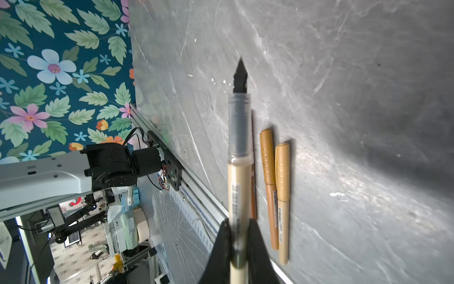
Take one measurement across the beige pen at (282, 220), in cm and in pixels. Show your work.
Actual size ~ 13.7 cm
Edges: (282, 143), (282, 264)
Size in pixels = 264 - 143 = 121 px
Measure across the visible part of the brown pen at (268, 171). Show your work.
Actual size ~ 13.7 cm
Edges: (265, 129), (275, 249)
Size in pixels = sqrt((275 - 265)**2 + (249 - 129)**2) = 120 px
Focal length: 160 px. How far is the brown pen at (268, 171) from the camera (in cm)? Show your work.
Distance = focal length * actual size / size in pixels = 160 * 13.7 / 120 = 18.3 cm
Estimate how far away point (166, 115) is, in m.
0.384
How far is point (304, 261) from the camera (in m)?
0.176
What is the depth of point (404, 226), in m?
0.113
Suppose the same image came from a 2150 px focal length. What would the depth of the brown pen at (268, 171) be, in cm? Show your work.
Distance = focal length * actual size / size in pixels = 2150 * 13.7 / 120 = 245.5 cm
